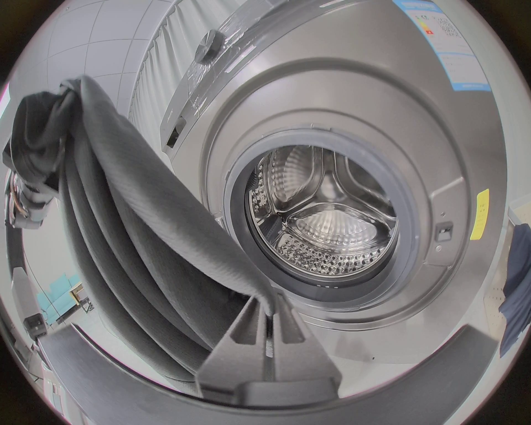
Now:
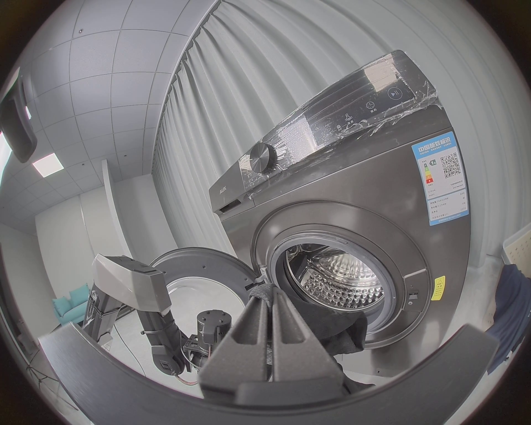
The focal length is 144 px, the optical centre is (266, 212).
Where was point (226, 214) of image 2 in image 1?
[174, 147]
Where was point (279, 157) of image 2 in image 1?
[228, 38]
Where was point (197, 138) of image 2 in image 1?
[168, 100]
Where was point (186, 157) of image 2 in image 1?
[157, 124]
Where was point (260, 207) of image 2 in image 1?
[206, 114]
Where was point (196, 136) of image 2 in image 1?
[168, 98]
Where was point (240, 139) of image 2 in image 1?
hidden
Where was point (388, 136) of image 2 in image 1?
out of view
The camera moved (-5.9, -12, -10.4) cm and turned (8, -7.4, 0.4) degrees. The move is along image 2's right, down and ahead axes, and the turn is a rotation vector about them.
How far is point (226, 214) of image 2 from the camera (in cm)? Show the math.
In image 1: (174, 147)
Lens distortion: too large to triangulate
Depth by eye ≈ 44.9 cm
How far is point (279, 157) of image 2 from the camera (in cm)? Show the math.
In image 1: (228, 38)
Lens distortion: too large to triangulate
Depth by eye ≈ 25.2 cm
